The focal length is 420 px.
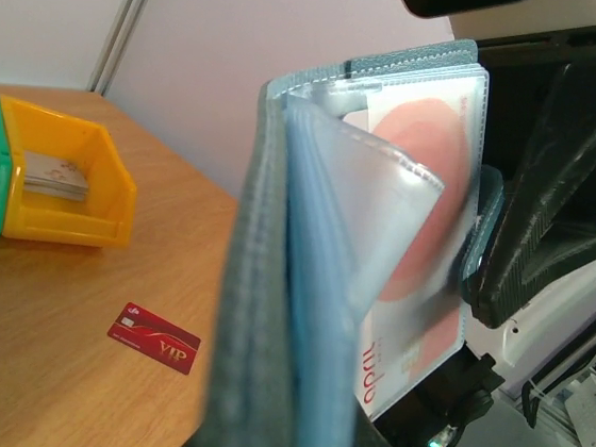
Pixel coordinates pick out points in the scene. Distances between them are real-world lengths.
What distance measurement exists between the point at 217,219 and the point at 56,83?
41.6 centimetres

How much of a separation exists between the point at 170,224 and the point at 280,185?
53.0 centimetres

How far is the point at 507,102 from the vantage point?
5.77 inches

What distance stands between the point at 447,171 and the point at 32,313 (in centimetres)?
36.9

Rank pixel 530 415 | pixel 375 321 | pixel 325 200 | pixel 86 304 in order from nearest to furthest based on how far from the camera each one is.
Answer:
pixel 325 200, pixel 375 321, pixel 86 304, pixel 530 415

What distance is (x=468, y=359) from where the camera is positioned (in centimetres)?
42.3

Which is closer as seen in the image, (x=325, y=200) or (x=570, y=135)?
(x=325, y=200)

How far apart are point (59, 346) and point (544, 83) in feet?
1.23

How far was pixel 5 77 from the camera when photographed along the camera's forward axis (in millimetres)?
654

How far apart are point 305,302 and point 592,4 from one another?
13.3 centimetres

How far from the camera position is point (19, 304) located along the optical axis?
34.8 centimetres

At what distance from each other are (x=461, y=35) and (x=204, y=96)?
685mm

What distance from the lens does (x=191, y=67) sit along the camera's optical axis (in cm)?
77.6

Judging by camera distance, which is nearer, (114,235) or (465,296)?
(465,296)

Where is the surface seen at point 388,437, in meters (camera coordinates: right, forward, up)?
(0.100, 0.461, -0.236)

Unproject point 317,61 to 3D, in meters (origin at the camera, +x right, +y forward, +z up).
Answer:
(0.033, 0.709, 0.277)

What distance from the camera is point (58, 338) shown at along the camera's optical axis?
344 millimetres

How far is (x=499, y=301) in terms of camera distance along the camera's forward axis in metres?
0.11

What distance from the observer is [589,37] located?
0.13m

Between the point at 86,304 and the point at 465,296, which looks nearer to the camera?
the point at 465,296

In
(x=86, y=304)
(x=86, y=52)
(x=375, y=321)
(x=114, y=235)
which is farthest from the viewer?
(x=86, y=52)

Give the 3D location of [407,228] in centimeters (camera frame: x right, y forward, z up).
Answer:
(2.5, 9.5, -0.1)

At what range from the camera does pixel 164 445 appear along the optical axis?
325 millimetres
